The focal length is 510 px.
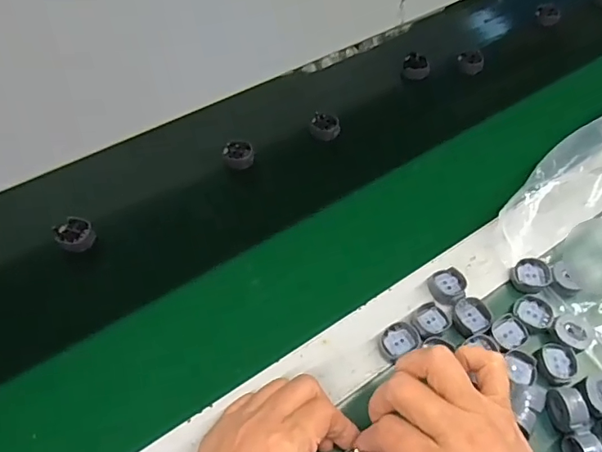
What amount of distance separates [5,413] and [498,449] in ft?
1.137

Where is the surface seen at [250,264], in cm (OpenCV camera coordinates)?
(-4.1, 3.1, 41.4)

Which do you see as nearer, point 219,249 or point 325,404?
point 325,404

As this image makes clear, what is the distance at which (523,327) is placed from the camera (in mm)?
369

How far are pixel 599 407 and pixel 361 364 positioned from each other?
0.542 feet

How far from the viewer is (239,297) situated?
0.415 metres

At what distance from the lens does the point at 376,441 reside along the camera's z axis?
286 millimetres

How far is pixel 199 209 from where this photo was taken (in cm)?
71.1

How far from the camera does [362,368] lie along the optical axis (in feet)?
1.188

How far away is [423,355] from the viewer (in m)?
0.287

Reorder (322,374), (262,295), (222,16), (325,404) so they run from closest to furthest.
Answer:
(325,404)
(322,374)
(262,295)
(222,16)

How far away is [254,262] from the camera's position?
417 mm

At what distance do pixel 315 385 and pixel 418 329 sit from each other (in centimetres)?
9.2

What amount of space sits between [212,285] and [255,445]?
0.508ft

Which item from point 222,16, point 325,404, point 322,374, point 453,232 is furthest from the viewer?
point 222,16

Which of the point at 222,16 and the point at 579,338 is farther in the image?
the point at 222,16

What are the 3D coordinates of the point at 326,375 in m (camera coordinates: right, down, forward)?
(0.018, 0.107, 0.360)

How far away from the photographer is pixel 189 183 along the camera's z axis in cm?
69.5

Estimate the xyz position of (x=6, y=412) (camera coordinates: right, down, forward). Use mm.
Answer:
(-218, 138, 387)

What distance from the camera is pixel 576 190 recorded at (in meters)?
0.449

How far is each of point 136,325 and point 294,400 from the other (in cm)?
15.2

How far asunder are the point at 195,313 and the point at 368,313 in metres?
0.137

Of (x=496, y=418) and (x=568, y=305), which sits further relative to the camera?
(x=568, y=305)
